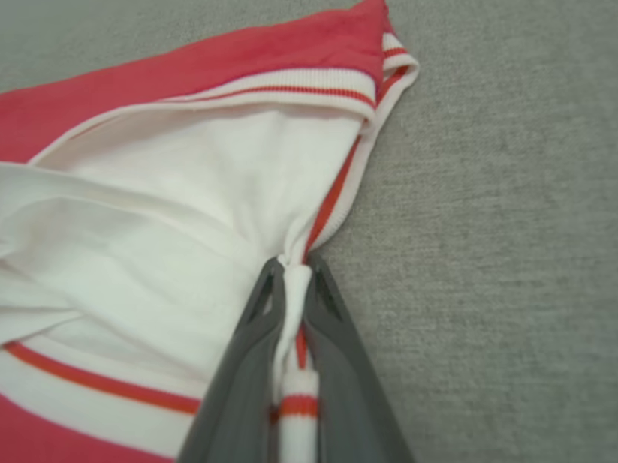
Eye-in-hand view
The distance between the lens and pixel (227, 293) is 95mm.
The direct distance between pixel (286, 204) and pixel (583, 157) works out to 79mm.
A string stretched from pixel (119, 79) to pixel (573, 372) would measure 176mm.
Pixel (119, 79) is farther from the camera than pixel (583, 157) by 47mm.
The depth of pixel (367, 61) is 119mm.
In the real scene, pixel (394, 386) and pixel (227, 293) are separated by 46mm, point to point.
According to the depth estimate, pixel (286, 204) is 100mm from the camera.
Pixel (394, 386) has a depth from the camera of 83mm.
